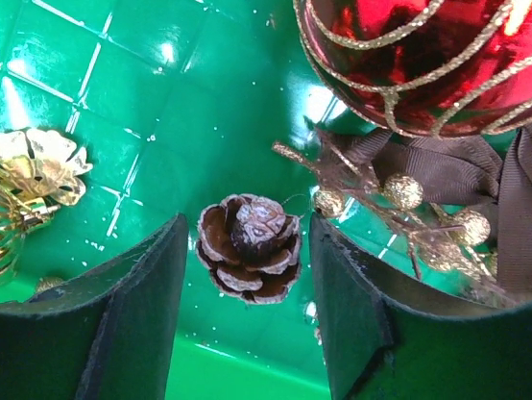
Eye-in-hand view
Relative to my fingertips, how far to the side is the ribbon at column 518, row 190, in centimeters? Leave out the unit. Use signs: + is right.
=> +9.6
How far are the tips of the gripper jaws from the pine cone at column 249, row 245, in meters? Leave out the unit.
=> 0.029
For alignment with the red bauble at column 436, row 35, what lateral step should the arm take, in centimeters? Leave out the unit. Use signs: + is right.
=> +3.5
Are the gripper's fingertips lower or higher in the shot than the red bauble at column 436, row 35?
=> lower
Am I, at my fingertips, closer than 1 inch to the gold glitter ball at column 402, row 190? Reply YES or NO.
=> NO
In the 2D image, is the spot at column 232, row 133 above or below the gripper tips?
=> above
